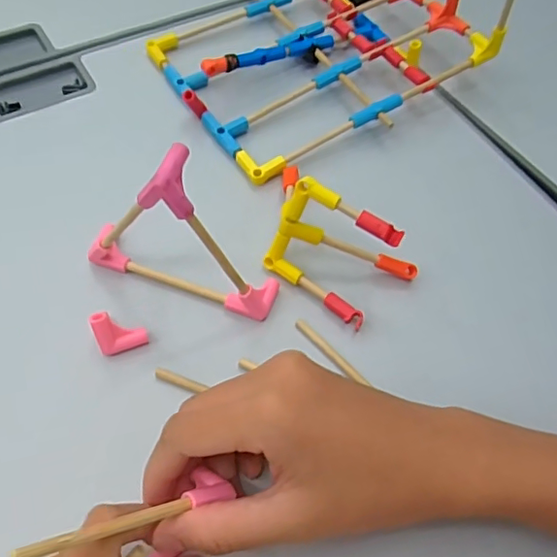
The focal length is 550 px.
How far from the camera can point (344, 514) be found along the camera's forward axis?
209 mm

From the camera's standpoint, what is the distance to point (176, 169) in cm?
24.3

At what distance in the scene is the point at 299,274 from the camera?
31.9cm

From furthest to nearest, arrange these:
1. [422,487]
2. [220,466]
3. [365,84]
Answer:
1. [365,84]
2. [220,466]
3. [422,487]

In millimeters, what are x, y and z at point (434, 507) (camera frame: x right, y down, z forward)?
(62, 92, 219)

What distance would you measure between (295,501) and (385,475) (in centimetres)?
3.6

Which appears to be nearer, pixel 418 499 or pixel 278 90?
pixel 418 499

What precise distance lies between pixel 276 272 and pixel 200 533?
154 mm

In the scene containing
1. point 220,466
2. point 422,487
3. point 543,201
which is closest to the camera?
point 422,487

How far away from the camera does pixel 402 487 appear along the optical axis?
0.213 metres

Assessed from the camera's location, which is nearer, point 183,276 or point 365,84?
point 183,276

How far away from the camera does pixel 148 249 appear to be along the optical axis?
0.330 m

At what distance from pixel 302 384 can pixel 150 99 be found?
0.892 ft

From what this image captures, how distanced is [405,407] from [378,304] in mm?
98

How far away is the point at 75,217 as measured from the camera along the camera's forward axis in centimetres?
41.0

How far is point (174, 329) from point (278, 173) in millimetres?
126

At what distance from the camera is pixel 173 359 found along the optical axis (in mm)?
302

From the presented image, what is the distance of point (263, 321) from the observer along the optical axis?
1.028 ft

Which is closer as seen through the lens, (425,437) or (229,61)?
(425,437)

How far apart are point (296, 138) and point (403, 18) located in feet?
0.594

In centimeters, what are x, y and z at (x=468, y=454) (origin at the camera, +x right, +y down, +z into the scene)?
(7.6, 7.1, 22.0)

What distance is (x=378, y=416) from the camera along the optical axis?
222mm

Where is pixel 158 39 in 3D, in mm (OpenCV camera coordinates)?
(-91, -182, 416)
